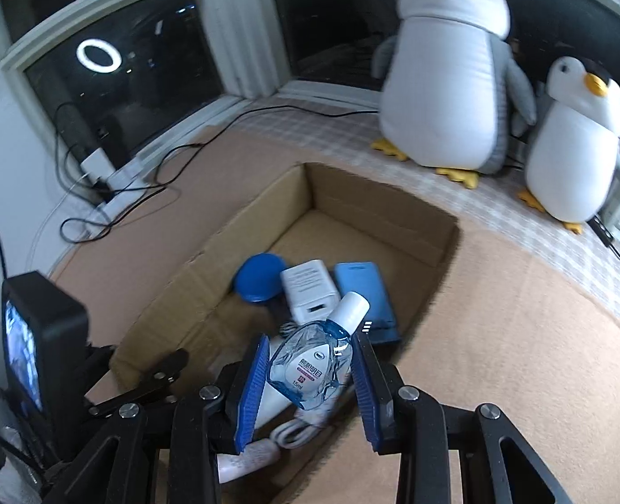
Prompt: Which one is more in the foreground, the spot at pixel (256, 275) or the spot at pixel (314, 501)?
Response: spot at pixel (314, 501)

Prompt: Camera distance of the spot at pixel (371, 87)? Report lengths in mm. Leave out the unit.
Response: 449

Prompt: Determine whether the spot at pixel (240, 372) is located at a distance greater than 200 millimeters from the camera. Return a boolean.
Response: false

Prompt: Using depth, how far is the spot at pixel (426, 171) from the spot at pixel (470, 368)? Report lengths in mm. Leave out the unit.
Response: 246

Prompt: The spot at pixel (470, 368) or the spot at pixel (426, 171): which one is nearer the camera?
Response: spot at pixel (470, 368)

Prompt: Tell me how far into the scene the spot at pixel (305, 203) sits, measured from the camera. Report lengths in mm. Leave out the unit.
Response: 294

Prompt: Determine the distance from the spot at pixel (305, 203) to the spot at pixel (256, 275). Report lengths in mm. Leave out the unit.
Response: 97

